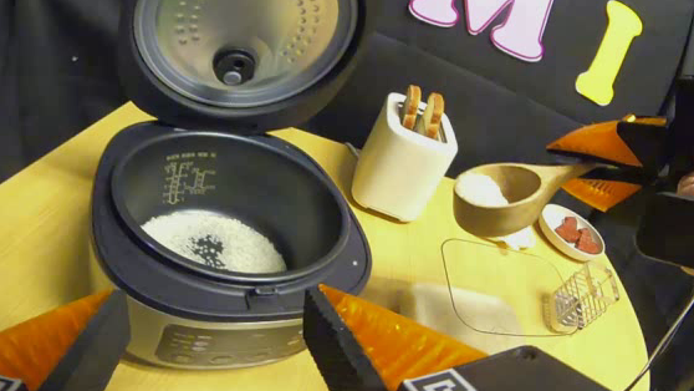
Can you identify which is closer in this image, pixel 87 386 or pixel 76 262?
pixel 87 386

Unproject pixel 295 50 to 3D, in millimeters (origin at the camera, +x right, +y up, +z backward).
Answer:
(-44, 153, -348)

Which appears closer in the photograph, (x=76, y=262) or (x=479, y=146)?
(x=76, y=262)

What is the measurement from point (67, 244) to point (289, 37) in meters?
0.341

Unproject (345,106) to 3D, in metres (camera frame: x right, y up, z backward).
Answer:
(0.000, 0.210, -0.824)

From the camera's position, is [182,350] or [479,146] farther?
[479,146]

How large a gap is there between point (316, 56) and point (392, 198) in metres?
0.324

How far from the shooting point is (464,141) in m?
0.892

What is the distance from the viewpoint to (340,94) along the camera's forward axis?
2.650 feet

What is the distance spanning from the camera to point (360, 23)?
0.330 metres

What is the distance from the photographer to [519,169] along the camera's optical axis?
34.3 cm

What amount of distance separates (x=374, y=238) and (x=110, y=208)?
16.38 inches

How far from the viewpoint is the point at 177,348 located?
0.246 m

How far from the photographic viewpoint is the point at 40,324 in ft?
0.318

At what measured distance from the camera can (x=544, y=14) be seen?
74.8 centimetres

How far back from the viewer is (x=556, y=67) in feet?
2.676

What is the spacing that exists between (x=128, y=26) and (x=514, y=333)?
628mm
